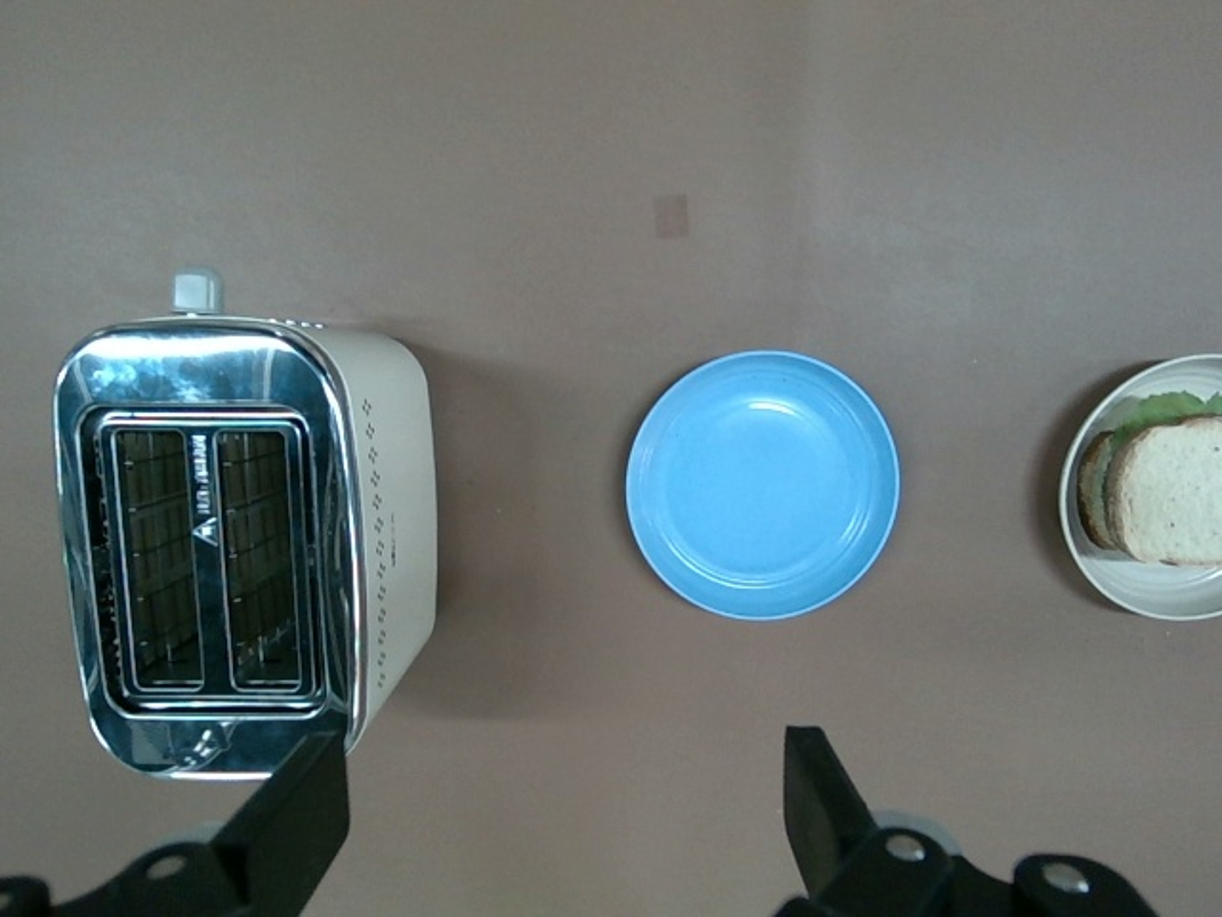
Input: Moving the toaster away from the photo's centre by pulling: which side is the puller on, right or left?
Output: left
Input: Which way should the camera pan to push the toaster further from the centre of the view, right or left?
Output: right
